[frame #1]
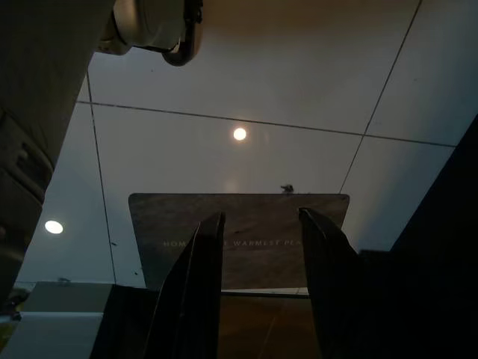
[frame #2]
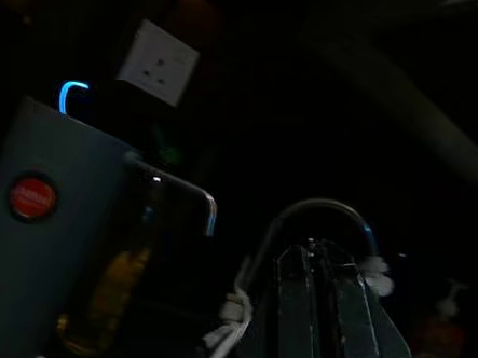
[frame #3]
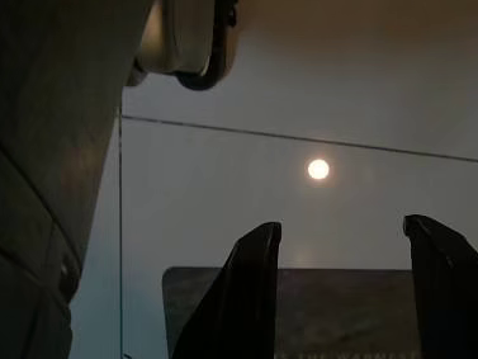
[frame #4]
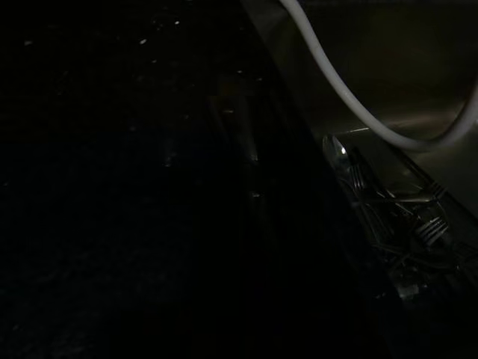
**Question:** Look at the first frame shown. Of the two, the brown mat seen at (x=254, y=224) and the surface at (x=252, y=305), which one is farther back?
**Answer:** The farther one is the surface at (x=252, y=305).

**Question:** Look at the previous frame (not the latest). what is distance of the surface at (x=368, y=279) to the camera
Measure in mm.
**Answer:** That's 745mm.

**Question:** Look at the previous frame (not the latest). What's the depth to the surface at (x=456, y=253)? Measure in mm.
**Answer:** It's 86mm away.

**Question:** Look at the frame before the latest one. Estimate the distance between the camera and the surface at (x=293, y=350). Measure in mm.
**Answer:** That's 817mm.

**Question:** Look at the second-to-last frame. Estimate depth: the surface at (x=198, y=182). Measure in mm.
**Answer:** Roughly 693mm.

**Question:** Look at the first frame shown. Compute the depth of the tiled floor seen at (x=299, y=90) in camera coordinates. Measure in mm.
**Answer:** Estimated at 610mm.

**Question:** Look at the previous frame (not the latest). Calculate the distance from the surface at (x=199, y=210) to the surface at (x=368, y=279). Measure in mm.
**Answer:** Looks like 269mm.

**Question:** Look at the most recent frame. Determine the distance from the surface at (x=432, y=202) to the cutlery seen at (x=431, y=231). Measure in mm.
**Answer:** It comes to 50mm.

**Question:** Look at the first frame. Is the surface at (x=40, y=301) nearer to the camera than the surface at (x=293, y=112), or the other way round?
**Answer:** The surface at (x=293, y=112) is nearer the lens.

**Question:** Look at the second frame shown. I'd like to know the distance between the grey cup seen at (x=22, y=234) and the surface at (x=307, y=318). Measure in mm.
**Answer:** 406mm or so.

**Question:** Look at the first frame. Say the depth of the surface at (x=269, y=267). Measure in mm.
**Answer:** About 914mm.

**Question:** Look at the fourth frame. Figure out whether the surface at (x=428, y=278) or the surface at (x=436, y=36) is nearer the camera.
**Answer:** The surface at (x=428, y=278) is nearer.

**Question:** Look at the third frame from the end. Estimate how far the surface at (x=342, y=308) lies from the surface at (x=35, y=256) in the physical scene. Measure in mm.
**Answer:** Looks like 409mm.

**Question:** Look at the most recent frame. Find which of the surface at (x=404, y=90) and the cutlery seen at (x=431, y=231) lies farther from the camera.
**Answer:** The surface at (x=404, y=90) is farther.

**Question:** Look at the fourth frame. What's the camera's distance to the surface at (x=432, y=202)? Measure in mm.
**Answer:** Its depth is about 378mm.

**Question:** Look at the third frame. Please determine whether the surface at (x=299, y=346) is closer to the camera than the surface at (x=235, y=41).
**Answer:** No.

